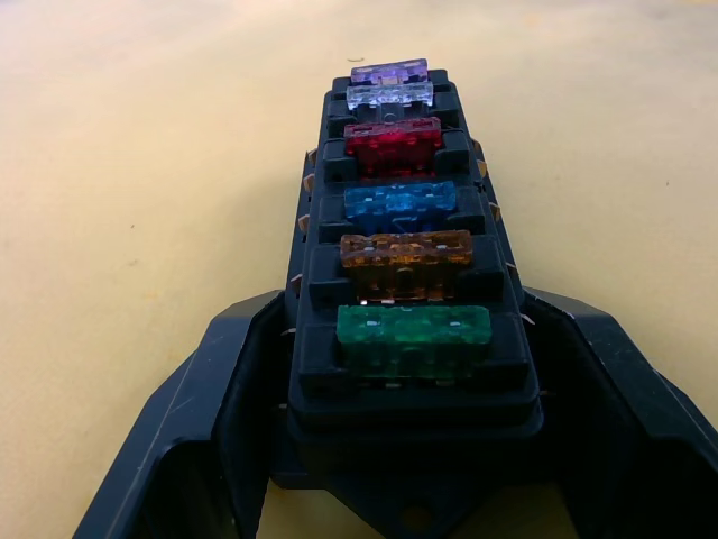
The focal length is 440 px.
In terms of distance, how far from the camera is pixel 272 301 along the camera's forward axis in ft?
0.28

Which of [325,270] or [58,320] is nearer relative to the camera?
[325,270]

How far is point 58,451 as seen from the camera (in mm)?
95

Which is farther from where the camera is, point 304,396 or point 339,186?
point 339,186

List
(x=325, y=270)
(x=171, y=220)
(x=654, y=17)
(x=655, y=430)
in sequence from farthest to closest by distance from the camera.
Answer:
(x=654, y=17)
(x=171, y=220)
(x=325, y=270)
(x=655, y=430)

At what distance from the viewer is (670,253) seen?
0.12 m

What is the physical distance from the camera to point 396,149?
0.10 meters

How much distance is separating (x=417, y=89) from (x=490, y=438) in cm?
8.7

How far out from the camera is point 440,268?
2.93 inches

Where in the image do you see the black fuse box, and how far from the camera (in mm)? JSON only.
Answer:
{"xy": [415, 421], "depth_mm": 65}

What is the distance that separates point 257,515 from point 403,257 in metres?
0.05

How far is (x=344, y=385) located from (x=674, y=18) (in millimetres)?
243

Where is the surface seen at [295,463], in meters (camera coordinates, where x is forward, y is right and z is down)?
(0.074, -0.011, 0.032)

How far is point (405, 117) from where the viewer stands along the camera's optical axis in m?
0.11

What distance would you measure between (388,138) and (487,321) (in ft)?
0.17

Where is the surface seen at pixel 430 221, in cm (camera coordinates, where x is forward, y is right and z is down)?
(8.7, 1.4, -1.0)

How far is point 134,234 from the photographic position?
14.3 centimetres

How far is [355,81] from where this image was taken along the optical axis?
0.12 metres
